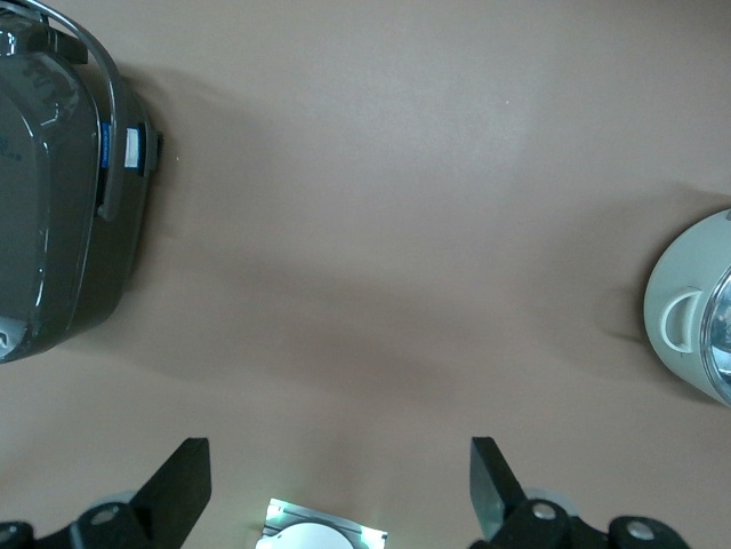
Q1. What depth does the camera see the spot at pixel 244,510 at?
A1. About 70.6 centimeters.

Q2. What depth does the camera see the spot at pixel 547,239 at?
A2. About 58.8 centimeters.

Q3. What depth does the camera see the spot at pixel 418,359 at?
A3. About 63.4 centimeters.

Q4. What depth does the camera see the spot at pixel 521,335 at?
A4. About 61.8 centimeters.

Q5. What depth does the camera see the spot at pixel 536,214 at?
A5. About 58.2 centimeters.

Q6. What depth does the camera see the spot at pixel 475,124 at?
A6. About 56.2 centimeters.

